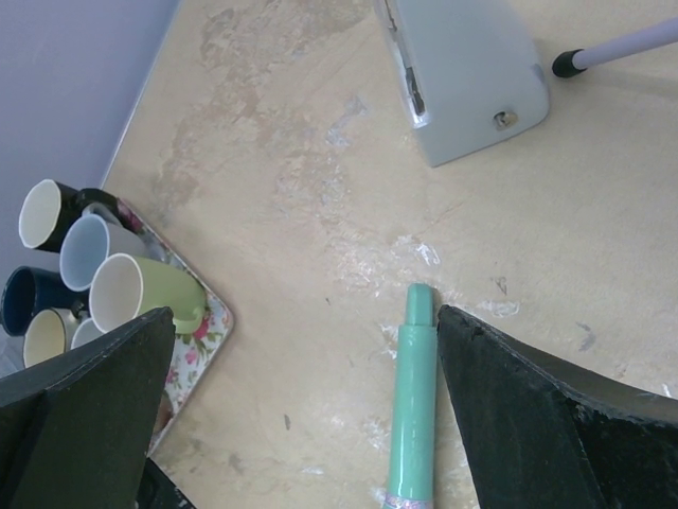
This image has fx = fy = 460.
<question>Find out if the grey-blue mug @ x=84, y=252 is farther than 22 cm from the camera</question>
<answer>Yep</answer>
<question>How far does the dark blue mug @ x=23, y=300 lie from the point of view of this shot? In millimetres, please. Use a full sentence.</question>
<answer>The estimated depth of the dark blue mug @ x=23, y=300 from the camera is 560 mm.</answer>
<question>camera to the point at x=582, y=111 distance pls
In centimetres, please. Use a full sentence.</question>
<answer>Measured from the camera, the point at x=582, y=111 is 37.5 cm away.</answer>
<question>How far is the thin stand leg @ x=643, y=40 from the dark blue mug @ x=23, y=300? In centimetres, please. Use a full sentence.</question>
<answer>The thin stand leg @ x=643, y=40 and the dark blue mug @ x=23, y=300 sit about 67.4 cm from each other.</answer>
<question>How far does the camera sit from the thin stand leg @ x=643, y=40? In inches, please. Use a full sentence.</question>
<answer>The thin stand leg @ x=643, y=40 sits 11.3 in from the camera.</answer>
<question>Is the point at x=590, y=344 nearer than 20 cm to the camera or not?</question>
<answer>Nope</answer>
